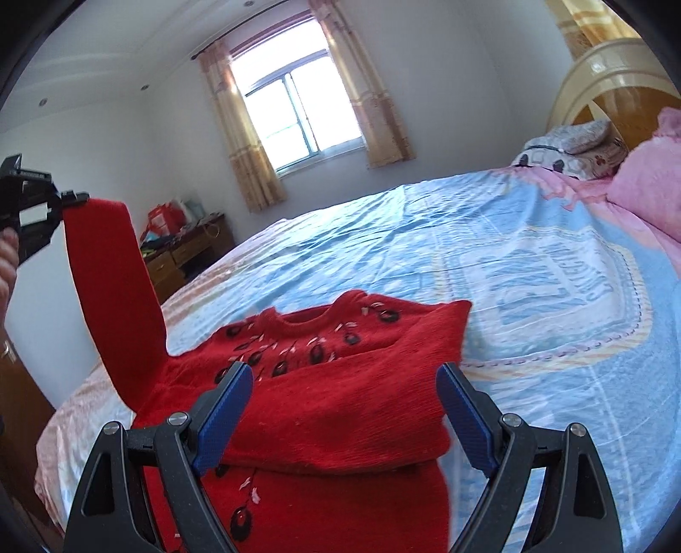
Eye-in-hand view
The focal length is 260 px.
Point [441, 209] is at a depth of 62.6 centimeters.
The segment joining point [325, 166] and point [281, 448] has a length of 217.7 centimeters.
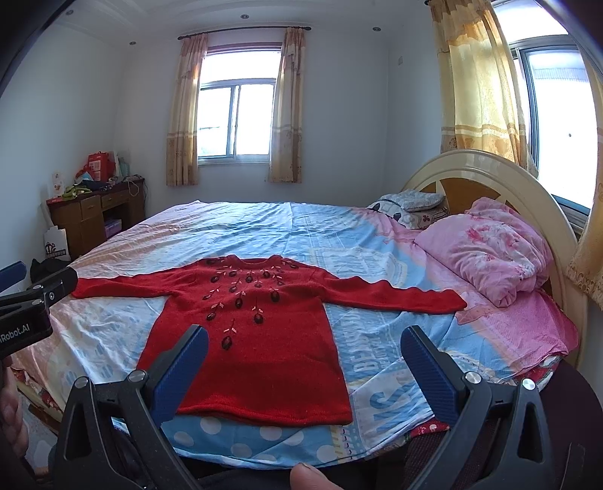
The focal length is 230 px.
Point [216, 439] is at a depth of 23.6 centimeters.
The segment joining point [322, 68] and point [275, 282] has a length of 254.3 centimeters.
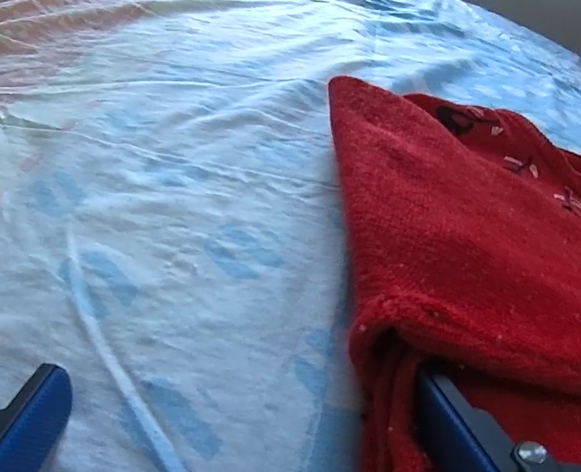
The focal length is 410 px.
Point [236, 312] is at a depth of 13.0 centimeters.
The segment joining point [372, 400] and point [443, 166] has a length of 10.8 centimeters.
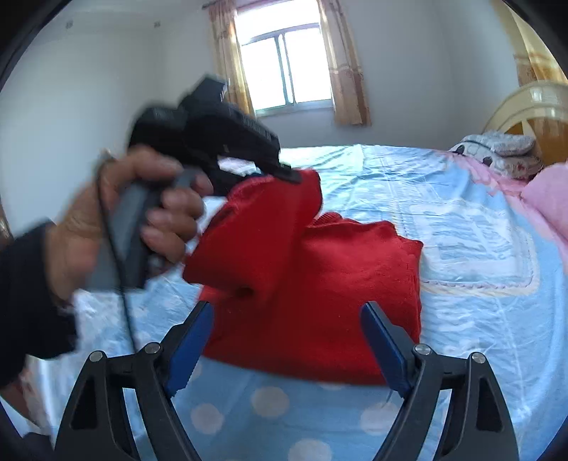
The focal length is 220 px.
Point [469, 296] is at a depth of 18.7 centimeters.
The segment joining point [256, 314] and point [469, 296] has a length of 25.0 centimeters.
